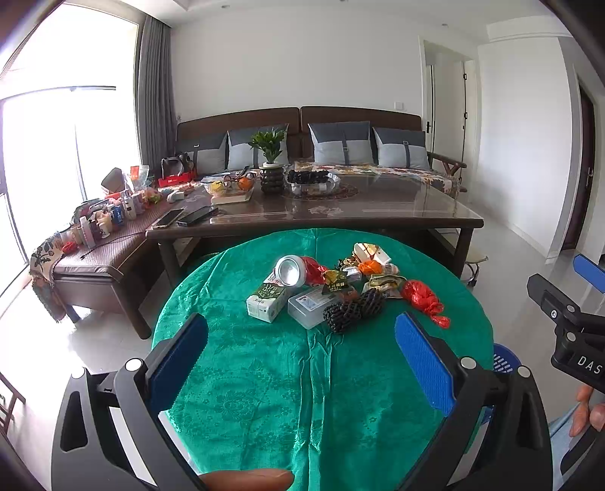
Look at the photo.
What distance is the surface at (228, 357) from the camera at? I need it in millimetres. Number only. 329
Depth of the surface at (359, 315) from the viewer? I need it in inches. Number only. 14.5
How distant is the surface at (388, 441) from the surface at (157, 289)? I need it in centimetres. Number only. 136.7
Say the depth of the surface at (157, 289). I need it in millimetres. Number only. 1173
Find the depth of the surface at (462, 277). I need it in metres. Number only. 1.137
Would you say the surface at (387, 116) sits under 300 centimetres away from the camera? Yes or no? yes
